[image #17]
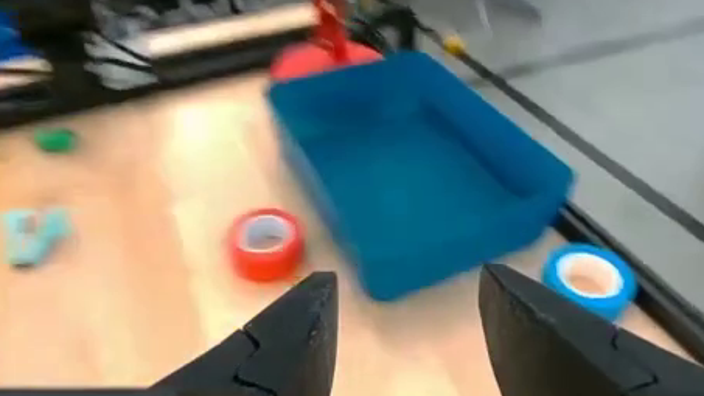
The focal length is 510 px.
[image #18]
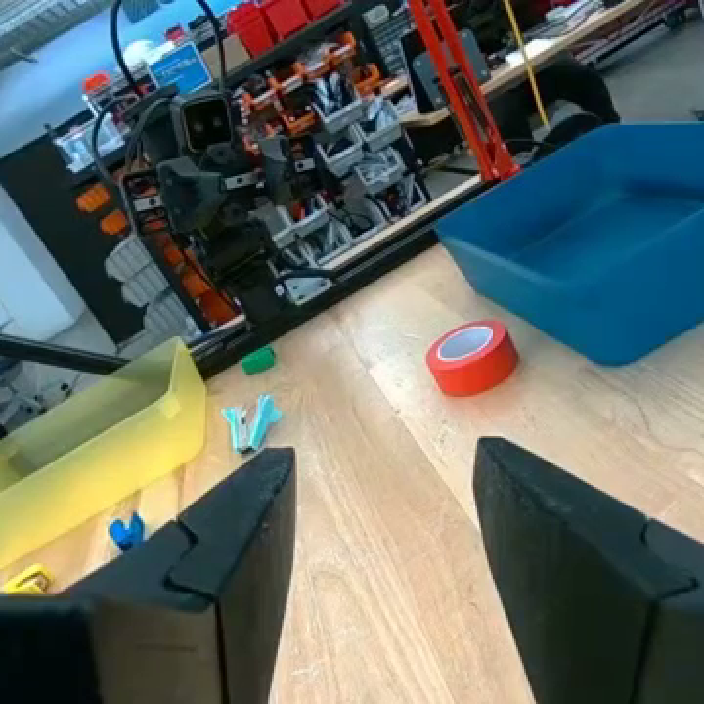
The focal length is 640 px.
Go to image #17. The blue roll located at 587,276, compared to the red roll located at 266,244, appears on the right side in the image.
